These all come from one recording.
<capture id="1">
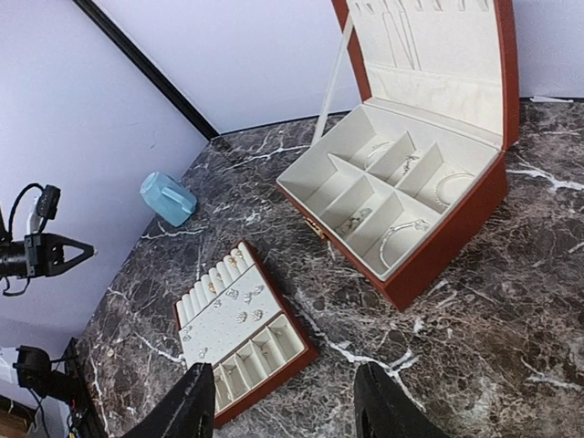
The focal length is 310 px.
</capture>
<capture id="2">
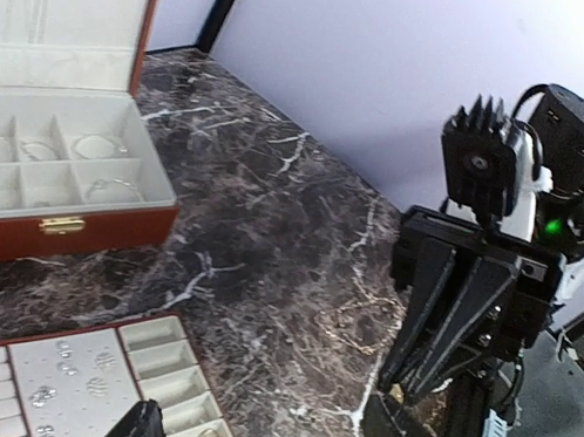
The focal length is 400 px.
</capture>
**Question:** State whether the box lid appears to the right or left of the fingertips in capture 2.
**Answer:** left

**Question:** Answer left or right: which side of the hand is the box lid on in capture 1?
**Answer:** right

